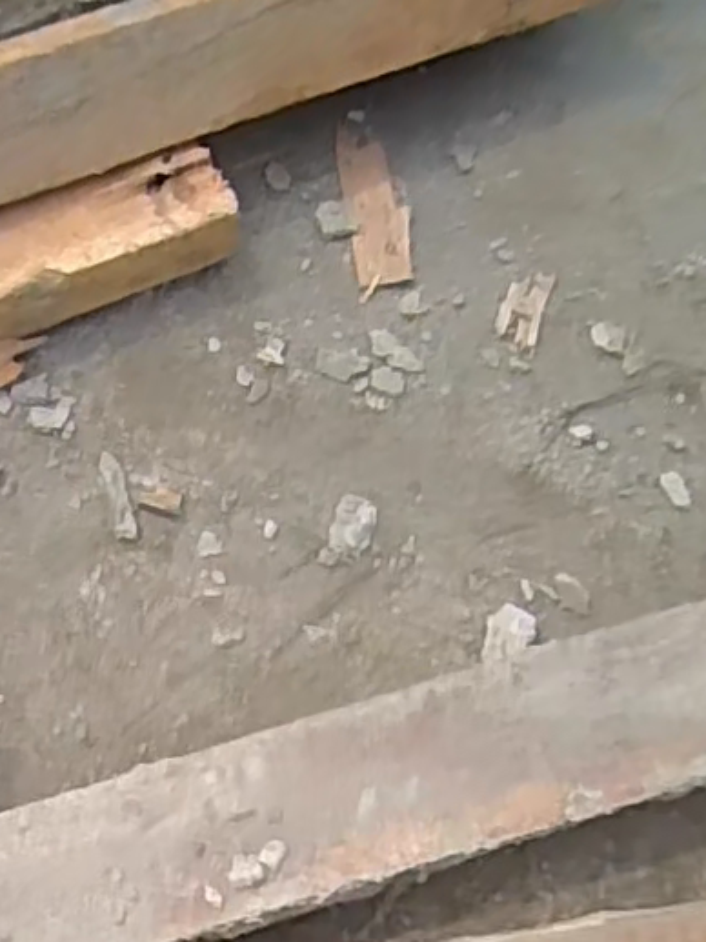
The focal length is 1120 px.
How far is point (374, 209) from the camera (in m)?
0.546
